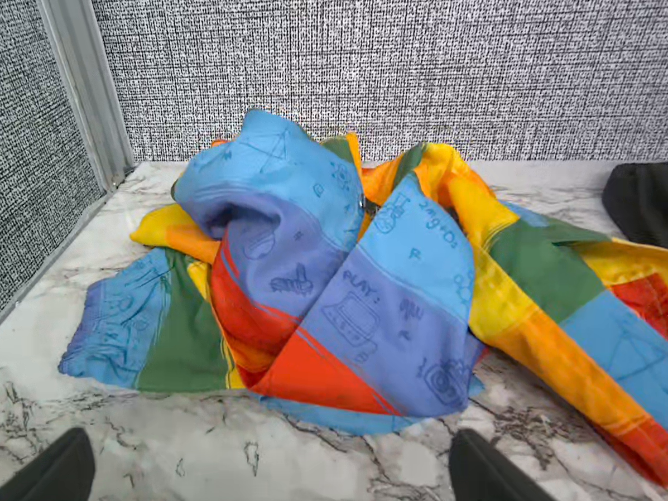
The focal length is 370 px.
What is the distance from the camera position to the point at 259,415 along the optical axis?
0.21 m

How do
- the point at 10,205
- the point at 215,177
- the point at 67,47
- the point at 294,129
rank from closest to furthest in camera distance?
the point at 215,177, the point at 294,129, the point at 10,205, the point at 67,47

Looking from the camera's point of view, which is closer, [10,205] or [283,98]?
[10,205]

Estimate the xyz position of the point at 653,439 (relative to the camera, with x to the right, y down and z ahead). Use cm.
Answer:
(13.7, 7.7, 19.6)

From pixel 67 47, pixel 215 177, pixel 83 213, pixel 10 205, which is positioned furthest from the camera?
pixel 83 213

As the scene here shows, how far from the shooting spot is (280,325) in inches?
7.22

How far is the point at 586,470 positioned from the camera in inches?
8.26

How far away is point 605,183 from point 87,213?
1.958ft

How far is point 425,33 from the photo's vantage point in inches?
17.63

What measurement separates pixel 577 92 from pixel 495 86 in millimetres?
93

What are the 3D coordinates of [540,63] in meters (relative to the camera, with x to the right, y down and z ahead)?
(0.231, -0.203, 0.474)

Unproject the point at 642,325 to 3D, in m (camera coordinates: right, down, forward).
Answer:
(0.130, 0.030, 0.191)

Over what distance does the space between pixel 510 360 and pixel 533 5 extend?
1.241ft

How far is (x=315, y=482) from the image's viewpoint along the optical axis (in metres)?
0.19

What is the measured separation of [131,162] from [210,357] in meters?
0.39

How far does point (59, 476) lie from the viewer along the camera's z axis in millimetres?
74

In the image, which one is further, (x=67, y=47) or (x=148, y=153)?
(x=148, y=153)

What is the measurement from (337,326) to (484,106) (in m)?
0.41

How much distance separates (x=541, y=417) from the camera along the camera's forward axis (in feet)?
0.75

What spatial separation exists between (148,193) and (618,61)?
549 millimetres

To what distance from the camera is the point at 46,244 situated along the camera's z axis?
0.37m

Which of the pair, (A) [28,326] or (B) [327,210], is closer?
(B) [327,210]

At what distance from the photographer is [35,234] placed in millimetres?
356
